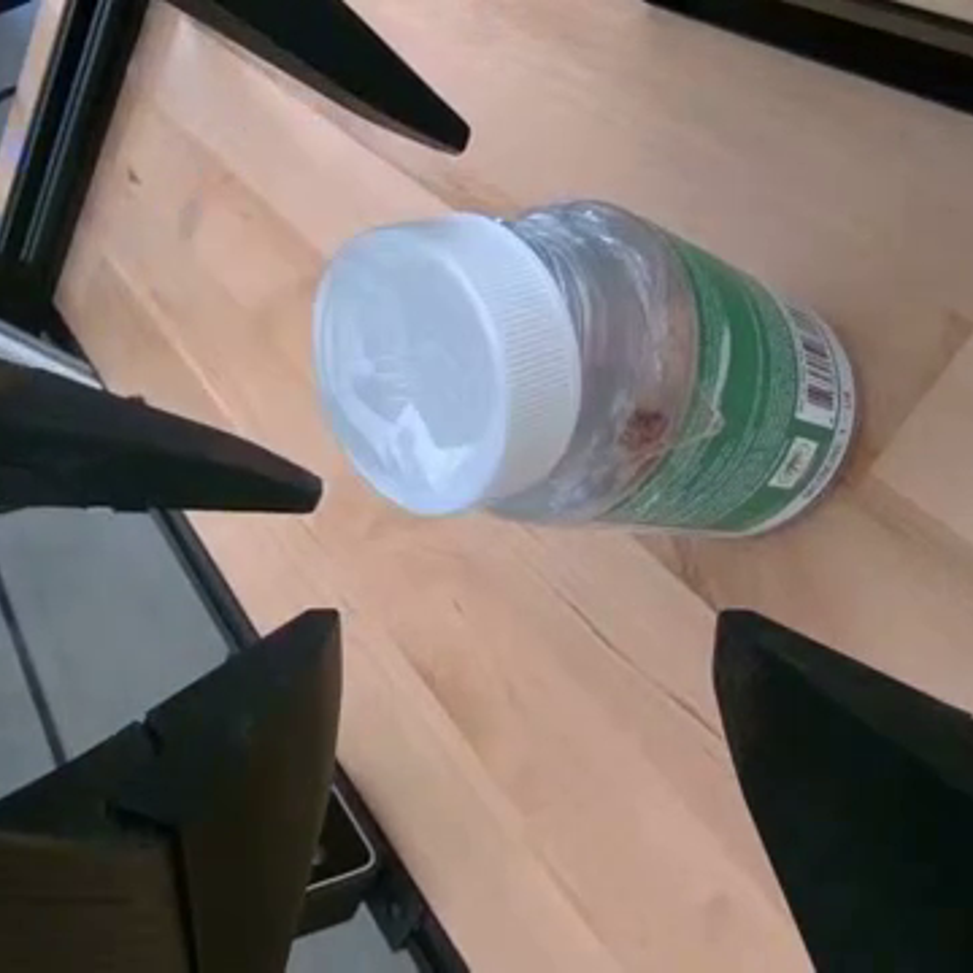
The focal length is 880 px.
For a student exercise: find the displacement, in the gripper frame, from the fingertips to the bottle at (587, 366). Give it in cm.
1.1 centimetres right, then 2.6 centimetres up, then 4.2 centimetres forward

